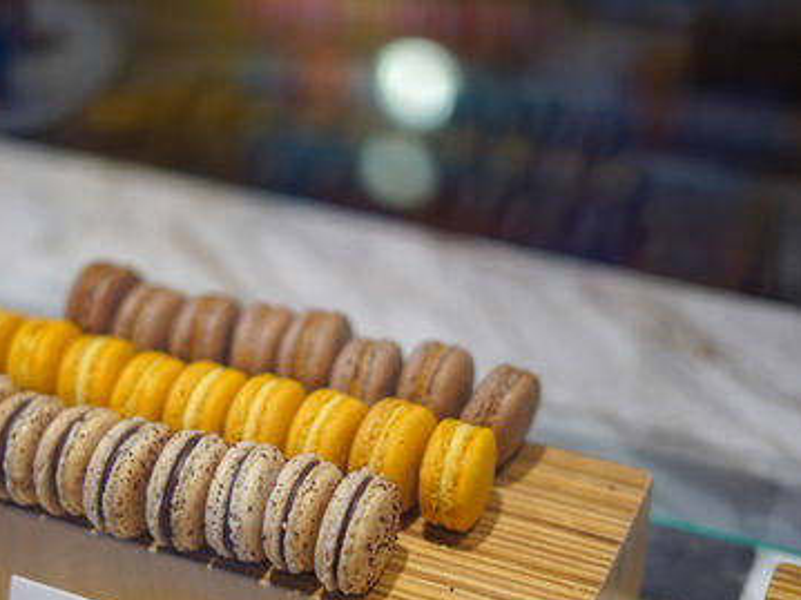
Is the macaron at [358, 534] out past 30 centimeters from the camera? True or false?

True.

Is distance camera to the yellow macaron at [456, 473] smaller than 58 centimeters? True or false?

False.

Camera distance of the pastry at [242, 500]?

The camera is 75.4 centimeters from the pastry at [242, 500].

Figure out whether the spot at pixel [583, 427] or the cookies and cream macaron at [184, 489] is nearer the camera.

the cookies and cream macaron at [184, 489]

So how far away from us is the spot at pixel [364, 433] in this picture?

79.2 centimeters, roughly.

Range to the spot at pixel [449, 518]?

The spot at pixel [449, 518] sits about 78.1 centimeters away.

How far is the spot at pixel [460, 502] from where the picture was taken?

Maybe 77.3 centimeters.

